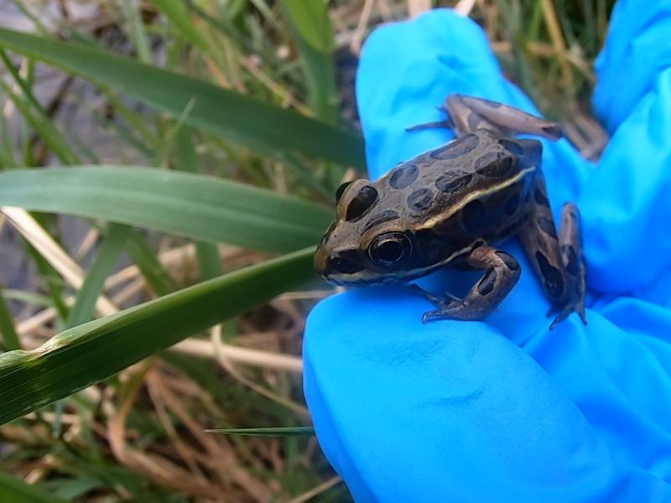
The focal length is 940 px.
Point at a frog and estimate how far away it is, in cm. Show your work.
Pixel: (462, 217)
Edges: (324, 235), (575, 204)
Apparent span = √((575 - 324)² + (235 - 204)²) = 253 px
Real span ≈ 3.7 cm
Distance = focal length · real span / apparent span = 940 · 3.7 / 253 = 13.7 cm
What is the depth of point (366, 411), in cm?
12.0
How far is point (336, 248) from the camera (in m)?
0.131
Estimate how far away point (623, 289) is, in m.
0.148
